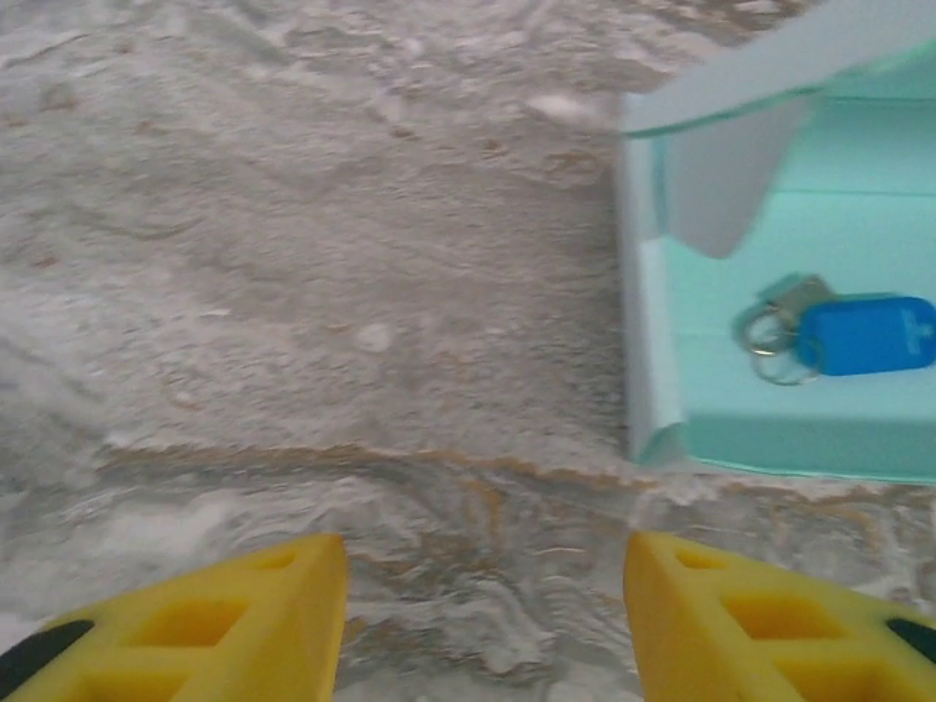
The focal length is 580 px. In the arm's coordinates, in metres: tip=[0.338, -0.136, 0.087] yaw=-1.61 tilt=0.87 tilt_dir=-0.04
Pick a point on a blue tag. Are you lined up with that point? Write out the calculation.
Blue tag: pixel (850, 337)
Going straight down, the gripper lands at: (483, 585)
Error right in the image ≈ 0.110 m
Error up in the image ≈ 0.068 m
Image right, in the arm's axes = (cos(yaw), sin(yaw)) = (cos(-1.61), sin(-1.61)) = (-0.039, -0.999)
Image up, in the arm's axes = (-sin(yaw), cos(yaw)) = (0.999, -0.039)
Move = error right × image right + error up × image up = 0.110 × (-0.039, -0.999) + 0.068 × (0.999, -0.039) = (0.064, -0.113) m
New position = tip + move = (0.338, -0.136) + (0.064, -0.113) = (0.402, -0.249) m
Distance to move = √(0.064² + (-0.113)²) = 0.130 m
Lined up (within 0.02 m)? 0.130 ≥ 0.02, so no
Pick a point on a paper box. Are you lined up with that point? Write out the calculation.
Paper box: pixel (720, 212)
Going straight down, the gripper lands at: (483, 585)
Error right in the image ≈ 0.047 m
Error up in the image ≈ 0.065 m
Image right, in the arm's axes = (cos(yaw), sin(yaw)) = (cos(-1.61), sin(-1.61)) = (-0.039, -0.999)
Image up, in the arm's axes = (-sin(yaw), cos(yaw)) = (0.999, -0.039)
Move = error right × image right + error up × image up = 0.047 × (-0.039, -0.999) + 0.065 × (0.999, -0.039) = (0.063, -0.049) m
New position = tip + move = (0.338, -0.136) + (0.063, -0.049) = (0.401, -0.185) m
Distance to move = √(0.063² + (-0.049)²) = 0.080 m
Lined up (within 0.02 m)? 0.080 ≥ 0.02, so no
